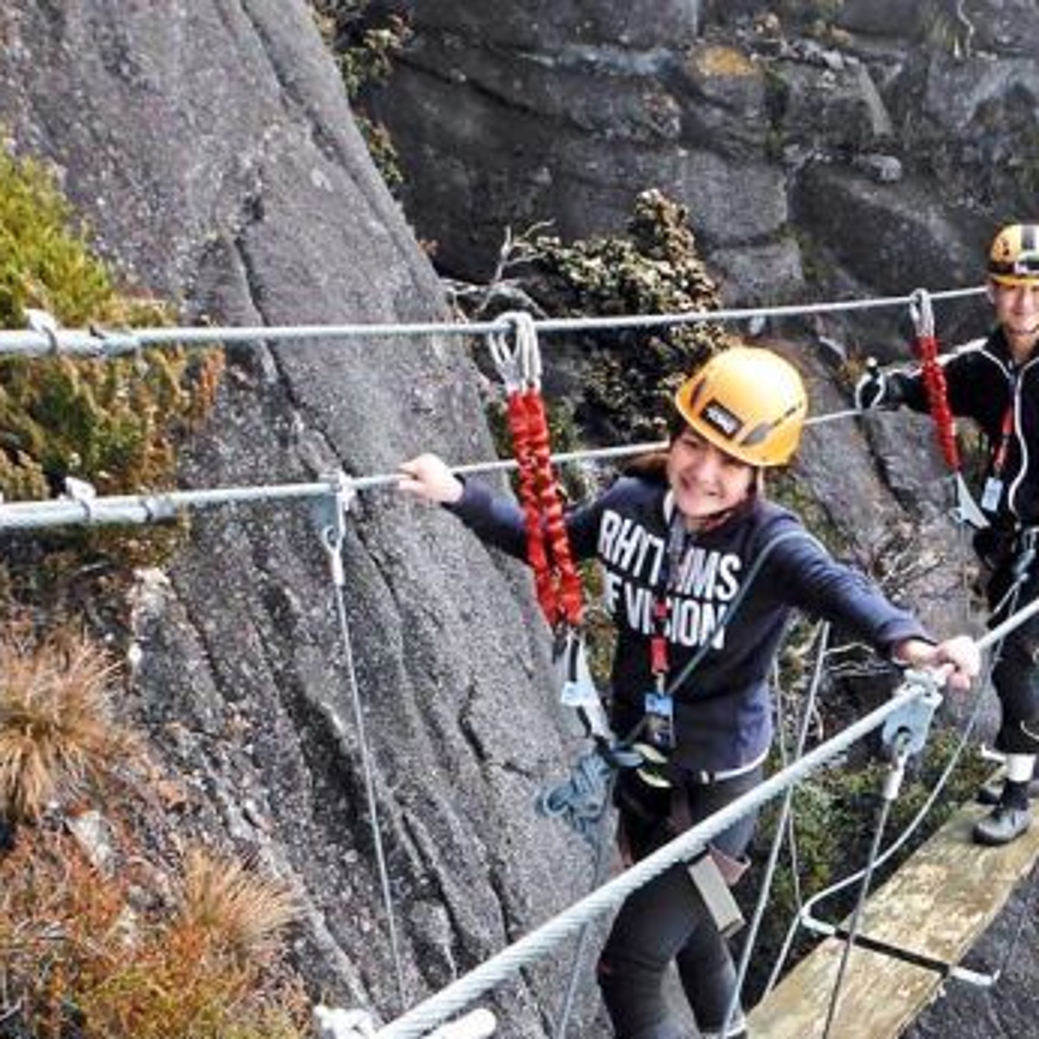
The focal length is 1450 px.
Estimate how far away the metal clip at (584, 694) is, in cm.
278.1
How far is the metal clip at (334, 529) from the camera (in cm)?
305.3
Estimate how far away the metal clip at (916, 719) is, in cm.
278.1
